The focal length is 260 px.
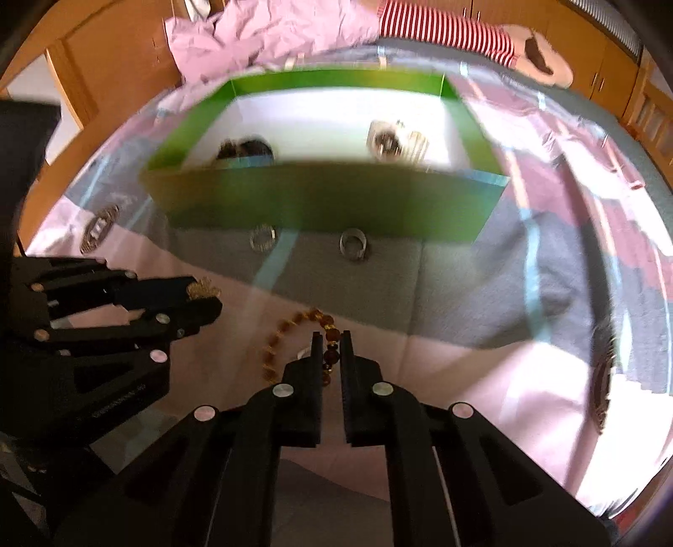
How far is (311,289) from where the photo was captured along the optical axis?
0.180m

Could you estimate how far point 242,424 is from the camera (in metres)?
0.063

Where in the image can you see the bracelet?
[290,324]

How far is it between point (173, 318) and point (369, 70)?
0.311 meters

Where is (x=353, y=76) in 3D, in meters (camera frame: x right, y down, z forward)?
(0.026, -0.234, 0.241)

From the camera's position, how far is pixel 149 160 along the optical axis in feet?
0.540

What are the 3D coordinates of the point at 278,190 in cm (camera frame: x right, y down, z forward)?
(-3.6, -5.6, 16.5)

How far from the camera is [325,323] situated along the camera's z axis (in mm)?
163

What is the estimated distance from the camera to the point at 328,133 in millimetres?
270

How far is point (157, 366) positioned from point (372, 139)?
0.245 meters

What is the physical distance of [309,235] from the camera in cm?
20.2

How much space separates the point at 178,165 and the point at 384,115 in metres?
0.247

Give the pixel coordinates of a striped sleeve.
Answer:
(446,29)

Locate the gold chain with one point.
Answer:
(203, 288)

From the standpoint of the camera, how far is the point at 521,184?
0.220m

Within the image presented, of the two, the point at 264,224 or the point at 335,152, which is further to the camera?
the point at 335,152

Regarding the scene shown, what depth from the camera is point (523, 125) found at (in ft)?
0.936

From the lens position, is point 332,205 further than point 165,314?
Yes

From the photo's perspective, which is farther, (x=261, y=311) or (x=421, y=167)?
(x=261, y=311)

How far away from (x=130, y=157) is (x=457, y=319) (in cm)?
49.3
